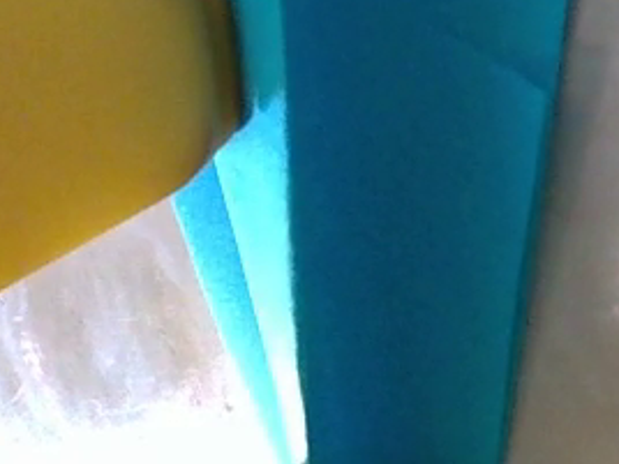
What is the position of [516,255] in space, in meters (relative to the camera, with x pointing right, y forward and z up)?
(0.017, 0.073, -0.002)

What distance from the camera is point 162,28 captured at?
63 mm

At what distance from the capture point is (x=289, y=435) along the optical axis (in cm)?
10.9

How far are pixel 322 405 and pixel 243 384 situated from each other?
3.7 centimetres

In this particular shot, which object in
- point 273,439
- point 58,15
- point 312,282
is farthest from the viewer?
point 273,439

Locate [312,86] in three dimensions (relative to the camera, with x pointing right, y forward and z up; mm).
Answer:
(0, 74, 12)

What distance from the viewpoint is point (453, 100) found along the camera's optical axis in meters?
0.071

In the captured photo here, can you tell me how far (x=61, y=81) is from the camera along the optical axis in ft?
0.193

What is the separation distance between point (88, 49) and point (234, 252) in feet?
0.168

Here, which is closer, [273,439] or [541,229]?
[541,229]

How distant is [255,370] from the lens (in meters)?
0.113

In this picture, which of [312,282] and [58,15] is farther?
[312,282]

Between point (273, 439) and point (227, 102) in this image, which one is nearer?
point (227, 102)

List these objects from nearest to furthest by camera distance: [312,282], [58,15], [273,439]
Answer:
1. [58,15]
2. [312,282]
3. [273,439]

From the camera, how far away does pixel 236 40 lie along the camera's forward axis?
0.260ft

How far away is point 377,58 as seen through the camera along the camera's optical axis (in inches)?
2.82

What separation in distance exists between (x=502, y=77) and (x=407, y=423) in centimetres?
3.3

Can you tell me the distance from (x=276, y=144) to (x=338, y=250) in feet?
0.037

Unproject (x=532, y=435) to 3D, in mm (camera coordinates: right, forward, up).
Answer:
(19, 79, -18)

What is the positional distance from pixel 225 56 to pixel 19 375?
0.514 feet

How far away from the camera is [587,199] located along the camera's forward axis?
68 mm

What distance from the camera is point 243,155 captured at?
91mm
